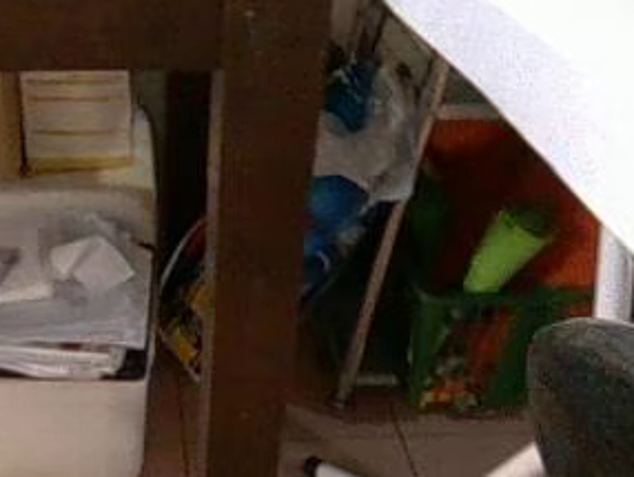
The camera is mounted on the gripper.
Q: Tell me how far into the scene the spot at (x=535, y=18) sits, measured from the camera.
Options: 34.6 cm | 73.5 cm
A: 34.6 cm
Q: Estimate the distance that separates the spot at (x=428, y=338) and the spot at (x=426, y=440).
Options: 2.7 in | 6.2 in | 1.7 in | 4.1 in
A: 6.2 in
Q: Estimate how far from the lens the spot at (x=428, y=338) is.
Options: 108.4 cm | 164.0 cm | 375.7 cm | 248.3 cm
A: 108.4 cm
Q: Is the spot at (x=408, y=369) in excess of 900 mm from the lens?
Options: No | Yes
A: Yes
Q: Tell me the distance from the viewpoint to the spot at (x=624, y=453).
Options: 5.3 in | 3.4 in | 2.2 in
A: 3.4 in
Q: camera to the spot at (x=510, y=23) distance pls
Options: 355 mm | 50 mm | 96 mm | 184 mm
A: 355 mm
